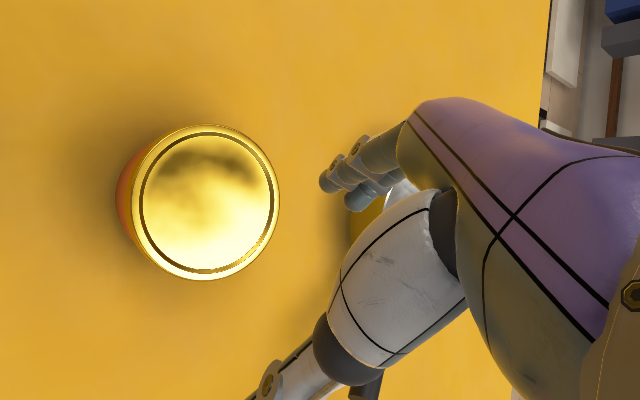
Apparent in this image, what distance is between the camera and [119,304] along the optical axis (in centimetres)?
26.2

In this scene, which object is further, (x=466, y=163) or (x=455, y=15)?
(x=455, y=15)

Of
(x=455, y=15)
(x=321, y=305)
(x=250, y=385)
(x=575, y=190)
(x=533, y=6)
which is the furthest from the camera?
(x=533, y=6)

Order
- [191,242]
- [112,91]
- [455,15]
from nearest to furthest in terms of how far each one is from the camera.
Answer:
[191,242] < [112,91] < [455,15]

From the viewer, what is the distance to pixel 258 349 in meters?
0.330

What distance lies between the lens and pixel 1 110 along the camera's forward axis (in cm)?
22.0

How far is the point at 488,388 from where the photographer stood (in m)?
0.566

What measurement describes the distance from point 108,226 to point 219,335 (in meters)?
0.115

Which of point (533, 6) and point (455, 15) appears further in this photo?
point (533, 6)

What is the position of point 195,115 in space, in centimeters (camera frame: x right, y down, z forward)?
(-8.8, -6.0, 28.6)

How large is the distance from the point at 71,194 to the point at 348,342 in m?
0.213

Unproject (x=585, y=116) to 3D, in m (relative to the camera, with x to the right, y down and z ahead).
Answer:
(1.727, -0.543, 2.642)

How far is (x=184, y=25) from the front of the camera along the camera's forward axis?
278 mm

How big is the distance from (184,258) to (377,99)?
9.91 inches

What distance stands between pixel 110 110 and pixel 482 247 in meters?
0.250

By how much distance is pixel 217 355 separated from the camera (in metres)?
0.307

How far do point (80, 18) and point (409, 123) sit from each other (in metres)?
0.219

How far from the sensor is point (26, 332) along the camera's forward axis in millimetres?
232

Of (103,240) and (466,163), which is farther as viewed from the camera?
(103,240)

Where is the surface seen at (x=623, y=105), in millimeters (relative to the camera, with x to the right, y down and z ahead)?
(1857, -578, 2485)

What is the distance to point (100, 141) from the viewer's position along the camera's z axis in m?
0.250

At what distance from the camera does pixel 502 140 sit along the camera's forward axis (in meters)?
0.086
